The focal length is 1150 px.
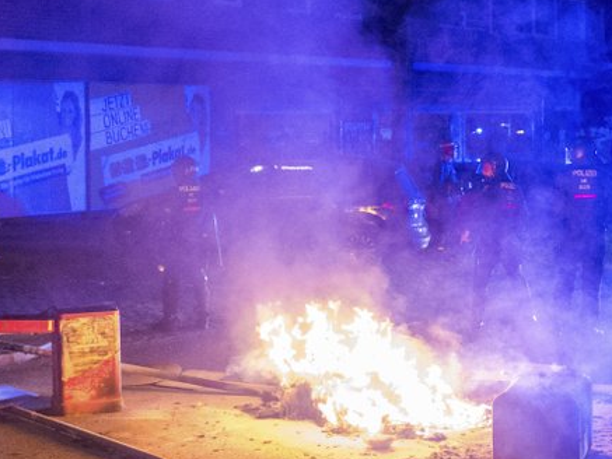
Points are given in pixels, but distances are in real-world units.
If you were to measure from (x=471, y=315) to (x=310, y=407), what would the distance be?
159 inches

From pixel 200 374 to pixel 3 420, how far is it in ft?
5.89

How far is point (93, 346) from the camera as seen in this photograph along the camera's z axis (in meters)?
7.80

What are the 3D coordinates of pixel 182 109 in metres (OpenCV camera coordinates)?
(-2.81, -2.73, 26.58)

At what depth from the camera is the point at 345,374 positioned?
7.60m

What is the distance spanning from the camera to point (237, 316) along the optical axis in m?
12.6

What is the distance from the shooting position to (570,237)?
10419 millimetres

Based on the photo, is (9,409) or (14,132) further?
(14,132)

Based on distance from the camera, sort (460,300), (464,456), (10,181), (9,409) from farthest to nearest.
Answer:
(10,181) → (460,300) → (9,409) → (464,456)

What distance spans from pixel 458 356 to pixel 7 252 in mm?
10535

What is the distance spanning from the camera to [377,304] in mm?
12343

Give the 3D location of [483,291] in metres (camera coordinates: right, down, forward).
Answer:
(1.66, 0.58, 10.67)

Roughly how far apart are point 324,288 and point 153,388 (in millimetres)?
4263

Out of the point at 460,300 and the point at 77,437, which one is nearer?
the point at 77,437

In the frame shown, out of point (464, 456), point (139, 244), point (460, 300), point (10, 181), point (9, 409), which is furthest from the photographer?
point (10, 181)

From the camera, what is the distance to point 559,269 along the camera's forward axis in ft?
35.1

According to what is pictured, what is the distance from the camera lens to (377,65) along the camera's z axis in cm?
2262

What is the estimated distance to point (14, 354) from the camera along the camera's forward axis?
10.3 metres

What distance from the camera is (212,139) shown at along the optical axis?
89.4 ft

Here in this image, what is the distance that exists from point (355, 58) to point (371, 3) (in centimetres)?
295

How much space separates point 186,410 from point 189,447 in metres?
1.04

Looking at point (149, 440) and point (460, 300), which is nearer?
point (149, 440)

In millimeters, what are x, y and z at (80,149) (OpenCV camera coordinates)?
(-4764, -1699, 24726)
